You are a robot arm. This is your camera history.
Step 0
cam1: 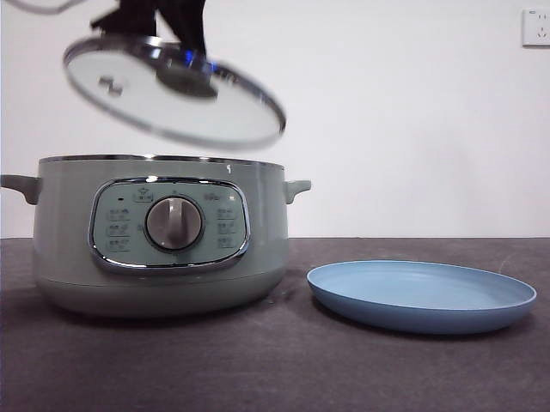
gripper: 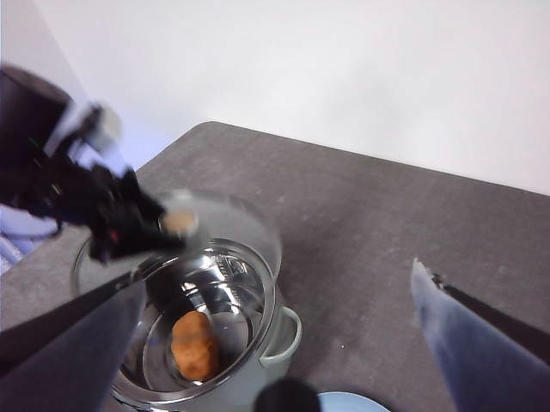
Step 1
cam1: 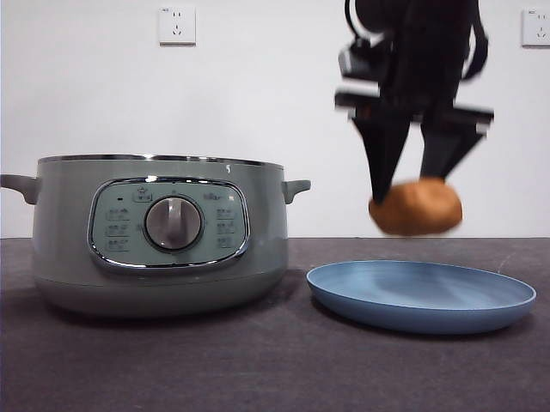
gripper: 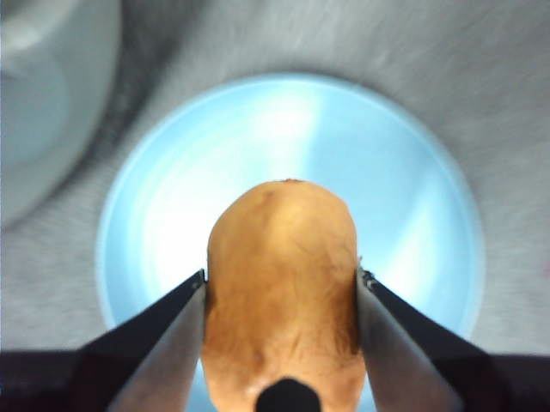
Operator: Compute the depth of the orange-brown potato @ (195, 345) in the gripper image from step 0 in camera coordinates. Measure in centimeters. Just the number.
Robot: 45.3
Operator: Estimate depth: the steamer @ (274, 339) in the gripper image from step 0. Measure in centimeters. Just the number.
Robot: 41.0
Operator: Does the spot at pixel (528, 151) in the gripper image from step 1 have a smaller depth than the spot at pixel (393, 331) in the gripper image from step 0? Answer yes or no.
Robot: Yes
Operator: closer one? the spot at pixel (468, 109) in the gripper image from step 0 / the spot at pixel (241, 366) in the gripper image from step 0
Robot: spot at pixel (241, 366) in the gripper image from step 0
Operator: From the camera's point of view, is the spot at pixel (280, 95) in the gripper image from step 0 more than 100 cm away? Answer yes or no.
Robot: No
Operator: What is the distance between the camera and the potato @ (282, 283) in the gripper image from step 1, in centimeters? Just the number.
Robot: 10.5
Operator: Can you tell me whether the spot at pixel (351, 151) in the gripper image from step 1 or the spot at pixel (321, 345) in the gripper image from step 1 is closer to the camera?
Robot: spot at pixel (321, 345) in the gripper image from step 1
